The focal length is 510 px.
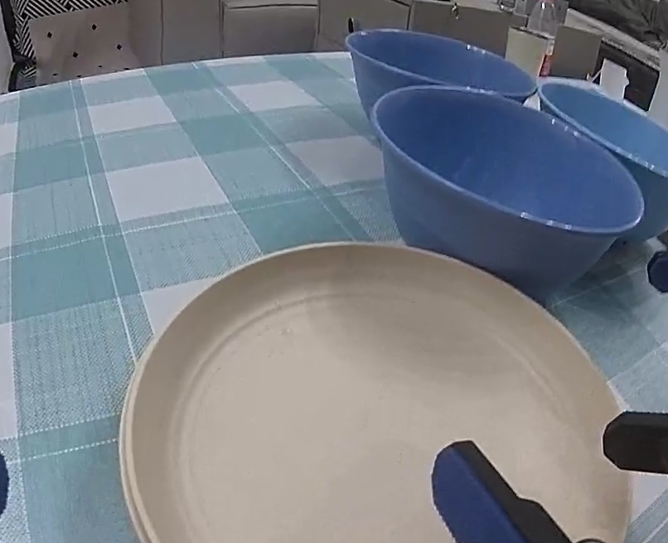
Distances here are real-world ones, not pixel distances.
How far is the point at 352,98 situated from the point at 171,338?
407 mm

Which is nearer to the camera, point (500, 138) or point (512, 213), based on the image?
point (512, 213)

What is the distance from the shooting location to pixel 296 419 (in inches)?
7.84

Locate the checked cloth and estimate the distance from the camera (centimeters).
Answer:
[26,244], 27.7 centimeters

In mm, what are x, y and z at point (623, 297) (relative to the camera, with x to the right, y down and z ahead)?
(214, 15, 327)

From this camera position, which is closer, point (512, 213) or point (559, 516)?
point (559, 516)

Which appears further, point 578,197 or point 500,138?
point 500,138

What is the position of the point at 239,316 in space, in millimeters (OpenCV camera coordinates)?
(-42, 20, 221)

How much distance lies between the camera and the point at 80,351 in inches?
8.78

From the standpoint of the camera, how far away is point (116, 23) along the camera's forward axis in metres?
1.826

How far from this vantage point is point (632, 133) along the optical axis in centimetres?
40.9

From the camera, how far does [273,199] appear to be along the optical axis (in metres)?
0.349

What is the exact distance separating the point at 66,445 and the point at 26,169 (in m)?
0.265

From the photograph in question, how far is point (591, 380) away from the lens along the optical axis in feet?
0.671

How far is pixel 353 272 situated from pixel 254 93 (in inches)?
12.87

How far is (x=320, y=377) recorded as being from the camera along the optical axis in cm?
21.8

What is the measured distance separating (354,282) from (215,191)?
5.81 inches

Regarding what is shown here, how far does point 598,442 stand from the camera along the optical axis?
189 mm
